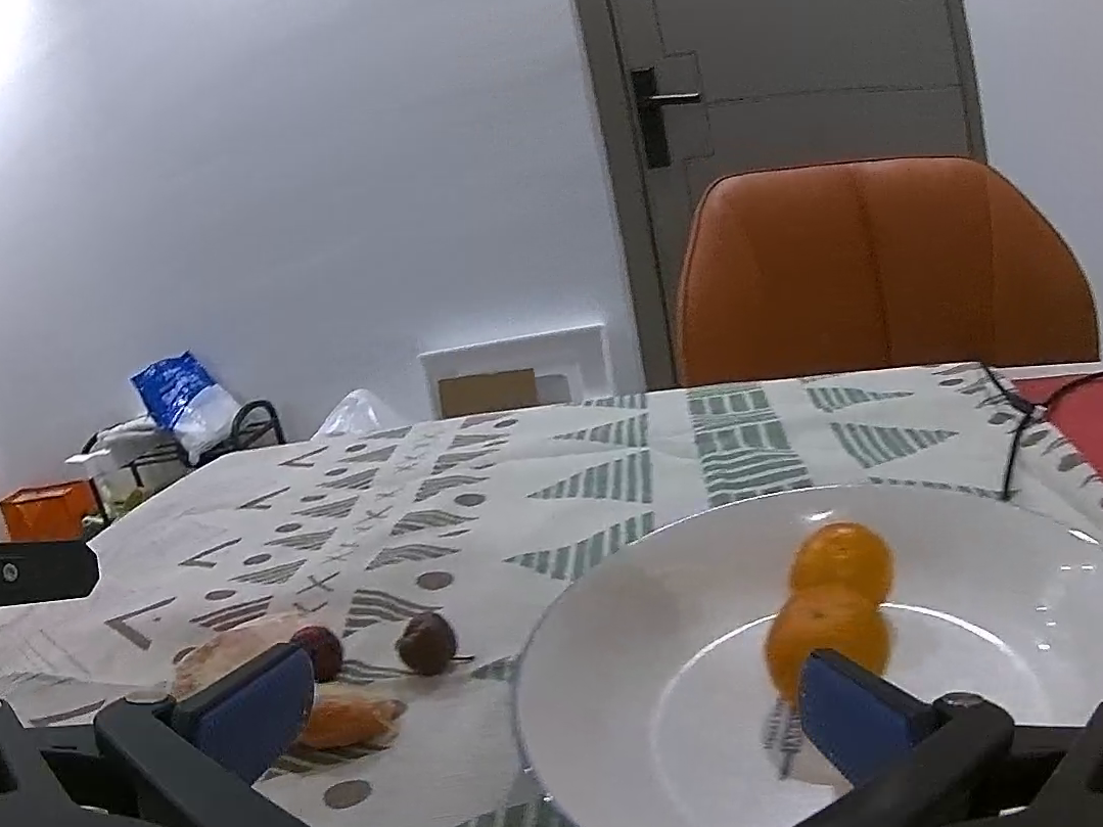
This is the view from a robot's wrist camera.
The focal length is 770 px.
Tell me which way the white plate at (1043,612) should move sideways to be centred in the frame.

left

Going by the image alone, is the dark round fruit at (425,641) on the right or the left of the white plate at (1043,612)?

left

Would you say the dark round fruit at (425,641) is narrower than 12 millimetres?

no

